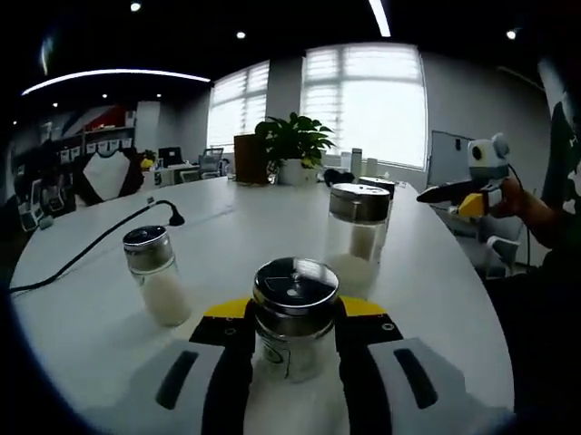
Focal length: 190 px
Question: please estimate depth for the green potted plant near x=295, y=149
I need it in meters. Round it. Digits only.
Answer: 0.85

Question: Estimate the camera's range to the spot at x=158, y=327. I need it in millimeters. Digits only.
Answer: 120

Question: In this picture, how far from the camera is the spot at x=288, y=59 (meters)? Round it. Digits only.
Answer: 2.23

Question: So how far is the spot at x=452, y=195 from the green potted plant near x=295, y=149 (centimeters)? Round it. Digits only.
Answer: 72

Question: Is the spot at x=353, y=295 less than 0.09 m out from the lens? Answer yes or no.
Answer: No.

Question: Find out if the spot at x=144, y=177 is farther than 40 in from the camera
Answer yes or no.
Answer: Yes.

